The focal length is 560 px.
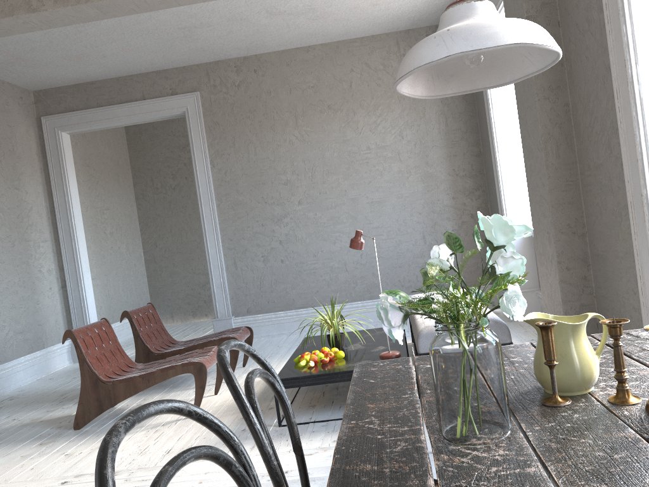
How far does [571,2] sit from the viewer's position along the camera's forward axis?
3.12 m

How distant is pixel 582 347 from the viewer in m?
1.19

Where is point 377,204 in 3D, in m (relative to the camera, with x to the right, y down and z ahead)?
(0.33, -0.45, 6.49)

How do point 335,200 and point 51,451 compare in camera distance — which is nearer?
point 51,451

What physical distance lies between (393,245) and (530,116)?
3.14 meters

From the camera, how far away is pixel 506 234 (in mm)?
1042

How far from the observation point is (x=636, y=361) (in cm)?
138

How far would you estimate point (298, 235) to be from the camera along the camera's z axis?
6.57 metres

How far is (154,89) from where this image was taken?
662 cm

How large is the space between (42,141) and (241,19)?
3087 mm

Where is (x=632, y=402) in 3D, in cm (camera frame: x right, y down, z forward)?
(55, 31, 109)

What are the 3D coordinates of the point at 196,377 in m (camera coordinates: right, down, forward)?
(-1.06, 0.93, 3.89)

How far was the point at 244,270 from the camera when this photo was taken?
662cm

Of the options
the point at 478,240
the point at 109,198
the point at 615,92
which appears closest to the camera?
the point at 478,240

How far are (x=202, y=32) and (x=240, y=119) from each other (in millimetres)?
1166

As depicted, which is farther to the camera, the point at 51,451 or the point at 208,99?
the point at 208,99

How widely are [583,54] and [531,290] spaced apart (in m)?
2.93

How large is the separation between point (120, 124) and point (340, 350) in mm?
4567

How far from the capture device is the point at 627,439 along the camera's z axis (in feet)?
3.09

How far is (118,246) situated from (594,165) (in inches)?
279

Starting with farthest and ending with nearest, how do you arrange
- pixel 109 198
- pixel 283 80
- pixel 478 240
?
1. pixel 109 198
2. pixel 283 80
3. pixel 478 240

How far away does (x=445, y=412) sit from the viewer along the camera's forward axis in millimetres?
1014

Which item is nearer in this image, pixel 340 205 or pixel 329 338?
pixel 329 338
